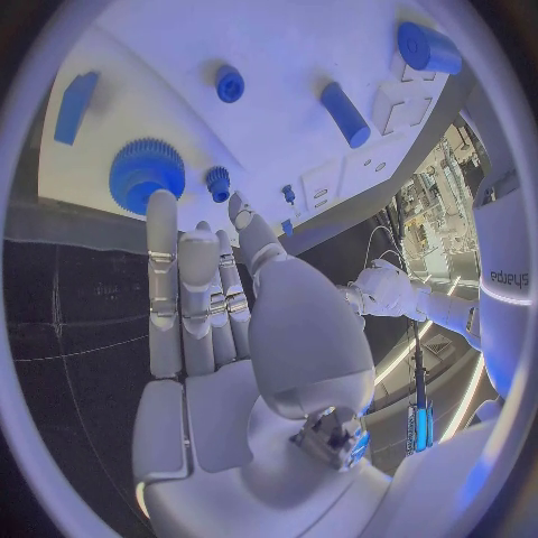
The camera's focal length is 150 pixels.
How long is the small gear at (218, 181), measured along its longest visible side?
A: 0.6 cm
B: 2.7 cm
C: 1.3 cm
D: 0.3 cm
-> B: 2.7 cm
Who's farther from the camera here, the small gear at (218, 181) or the blue gear at (146, 173)?
A: the small gear
B: the blue gear
-> A: the small gear
Please compute the straight-line distance between the blue gear at (146, 173) and the small gear at (218, 181).
A: 10.8 cm
B: 3.4 cm
C: 6.0 cm
-> C: 6.0 cm
